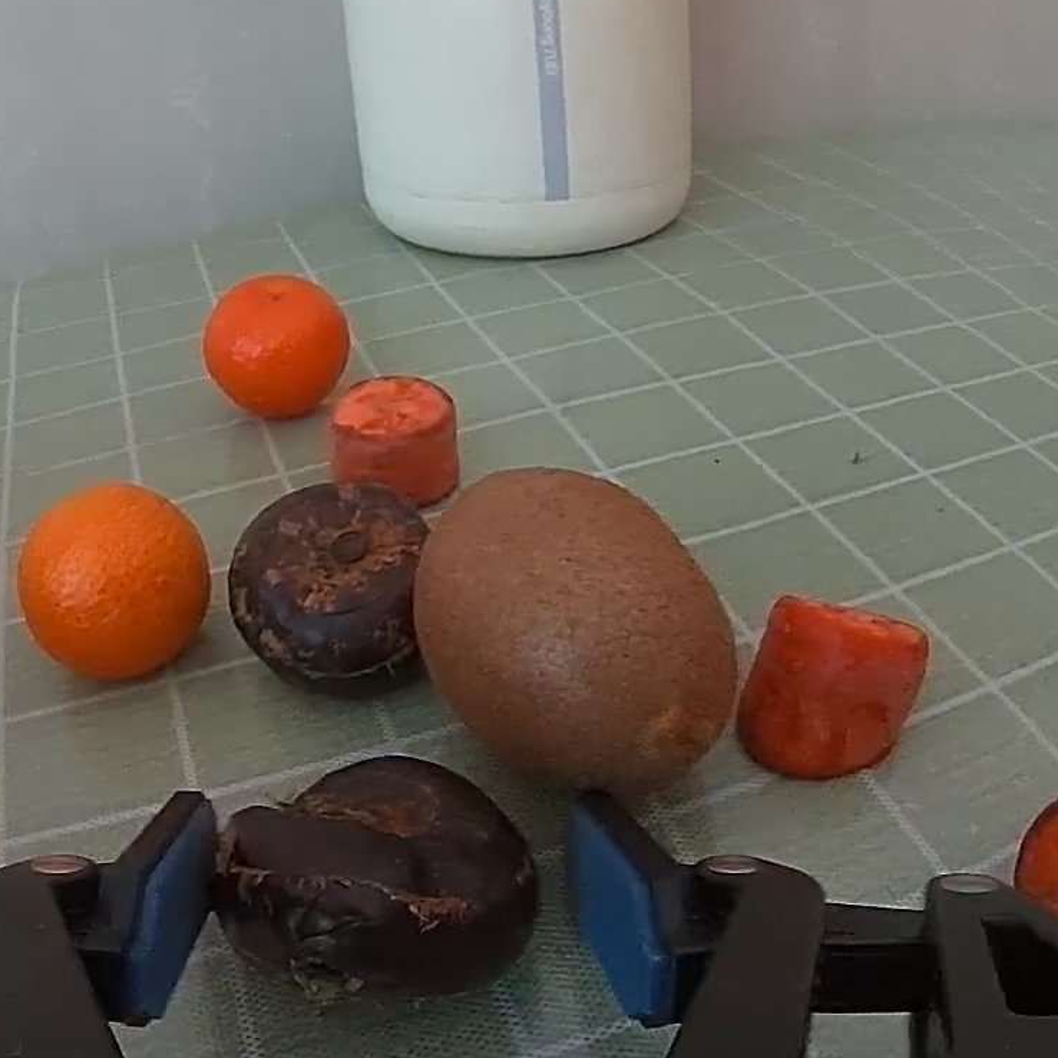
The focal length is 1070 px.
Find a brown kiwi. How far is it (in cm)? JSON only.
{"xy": [575, 634], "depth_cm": 15.0}
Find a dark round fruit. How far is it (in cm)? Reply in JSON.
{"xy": [392, 880], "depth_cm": 12.2}
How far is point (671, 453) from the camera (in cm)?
26.1
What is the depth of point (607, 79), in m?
0.334
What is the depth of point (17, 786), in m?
0.192
